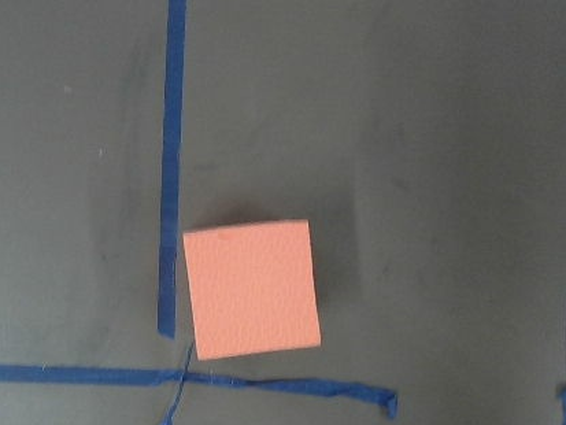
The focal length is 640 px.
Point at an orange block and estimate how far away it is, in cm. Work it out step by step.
Location: (248, 270)
Opposite edges: (244, 226), (260, 351)
Apparent span = √((260 − 244)² + (351 − 226)²) = 126 px
Physical span ≈ 5.9 cm
Distance from the camera = focal length × physical span ÷ apparent span = 640 × 5.9 ÷ 126 = 30.0 cm
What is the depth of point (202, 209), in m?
0.355
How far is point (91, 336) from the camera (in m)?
0.360
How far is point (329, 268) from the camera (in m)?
0.358
